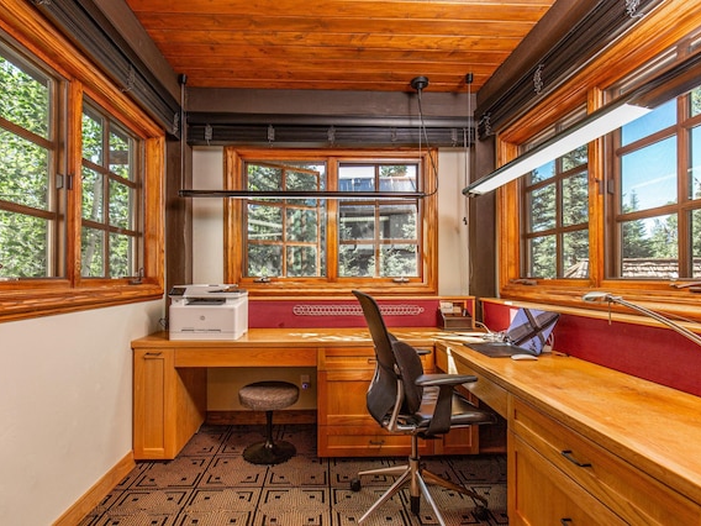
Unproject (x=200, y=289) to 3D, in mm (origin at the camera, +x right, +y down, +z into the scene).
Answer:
(-1053, 186, 2523)

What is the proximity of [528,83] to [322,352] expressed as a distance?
7.29 feet

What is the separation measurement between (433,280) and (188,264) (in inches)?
82.1

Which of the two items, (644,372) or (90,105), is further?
(90,105)

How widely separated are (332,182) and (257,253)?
3.03 ft

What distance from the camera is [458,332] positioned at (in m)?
2.70

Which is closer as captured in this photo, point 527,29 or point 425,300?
point 527,29

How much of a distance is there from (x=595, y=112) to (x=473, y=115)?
6.18 feet

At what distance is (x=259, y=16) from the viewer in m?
2.13

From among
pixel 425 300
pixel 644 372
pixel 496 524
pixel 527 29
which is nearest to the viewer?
pixel 644 372

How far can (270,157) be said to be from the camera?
3.17 meters

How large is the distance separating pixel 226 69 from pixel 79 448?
2.57 m

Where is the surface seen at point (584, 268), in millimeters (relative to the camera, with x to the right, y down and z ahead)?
(1409, 33, 2157)

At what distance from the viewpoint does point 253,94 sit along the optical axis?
2950 millimetres

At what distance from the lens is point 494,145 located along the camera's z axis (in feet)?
9.77

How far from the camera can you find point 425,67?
103 inches

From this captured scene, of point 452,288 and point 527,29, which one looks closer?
point 527,29

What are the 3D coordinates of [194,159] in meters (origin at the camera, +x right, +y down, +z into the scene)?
(-1.35, -0.89, 3.11)

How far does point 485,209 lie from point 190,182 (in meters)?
2.50

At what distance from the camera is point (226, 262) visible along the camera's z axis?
308cm

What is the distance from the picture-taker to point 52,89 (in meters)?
1.85

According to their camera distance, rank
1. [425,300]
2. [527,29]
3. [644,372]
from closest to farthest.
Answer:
[644,372] → [527,29] → [425,300]

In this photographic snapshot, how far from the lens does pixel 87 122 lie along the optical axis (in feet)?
6.85
